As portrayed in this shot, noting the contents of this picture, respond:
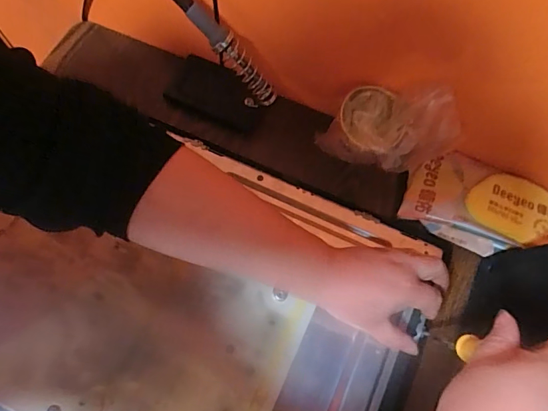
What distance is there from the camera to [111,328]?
39.9 centimetres

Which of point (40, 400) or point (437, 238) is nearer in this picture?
point (40, 400)

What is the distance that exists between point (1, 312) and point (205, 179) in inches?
10.54

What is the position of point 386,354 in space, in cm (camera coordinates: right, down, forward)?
(10.5, 14.0, 39.4)

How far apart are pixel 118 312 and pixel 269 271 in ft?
0.554

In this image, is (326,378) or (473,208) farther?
(473,208)

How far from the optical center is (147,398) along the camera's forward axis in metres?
0.377

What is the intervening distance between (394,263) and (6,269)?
38.0 centimetres

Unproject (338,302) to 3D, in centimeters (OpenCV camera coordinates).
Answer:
(5.6, 8.4, 36.2)

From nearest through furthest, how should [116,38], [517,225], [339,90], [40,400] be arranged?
1. [40,400]
2. [517,225]
3. [339,90]
4. [116,38]

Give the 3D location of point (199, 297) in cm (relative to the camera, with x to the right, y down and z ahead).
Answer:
(-7.4, 9.1, 41.3)

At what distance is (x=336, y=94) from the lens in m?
0.472

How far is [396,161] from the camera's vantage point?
1.401 ft

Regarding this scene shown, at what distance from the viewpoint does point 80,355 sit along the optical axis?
1.272ft

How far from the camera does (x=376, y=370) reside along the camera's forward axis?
1.284ft

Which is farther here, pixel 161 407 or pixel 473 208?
pixel 473 208

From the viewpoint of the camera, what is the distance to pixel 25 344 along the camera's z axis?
392 millimetres

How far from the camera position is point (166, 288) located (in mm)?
415

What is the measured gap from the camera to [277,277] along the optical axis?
348 mm

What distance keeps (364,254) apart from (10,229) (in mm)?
359

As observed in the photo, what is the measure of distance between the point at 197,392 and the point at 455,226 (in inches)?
11.76

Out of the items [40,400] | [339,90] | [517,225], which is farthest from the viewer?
[339,90]

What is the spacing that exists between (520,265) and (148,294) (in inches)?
14.05
